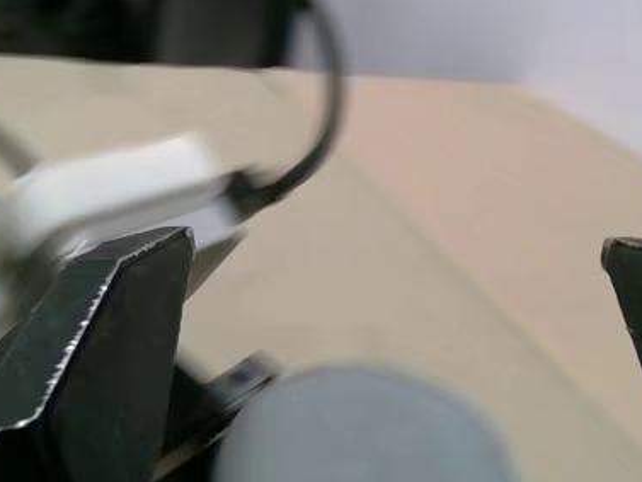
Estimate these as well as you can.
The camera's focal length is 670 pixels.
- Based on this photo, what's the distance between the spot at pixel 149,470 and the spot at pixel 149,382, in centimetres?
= 1.1
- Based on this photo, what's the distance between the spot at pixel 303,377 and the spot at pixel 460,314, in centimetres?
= 28.1
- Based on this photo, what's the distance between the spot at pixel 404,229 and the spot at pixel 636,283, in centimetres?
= 38.3
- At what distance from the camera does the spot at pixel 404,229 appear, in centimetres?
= 47.6
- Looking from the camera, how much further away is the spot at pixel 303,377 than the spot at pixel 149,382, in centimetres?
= 5.3
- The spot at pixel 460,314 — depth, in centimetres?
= 40.3
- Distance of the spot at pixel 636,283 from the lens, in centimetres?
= 9.4
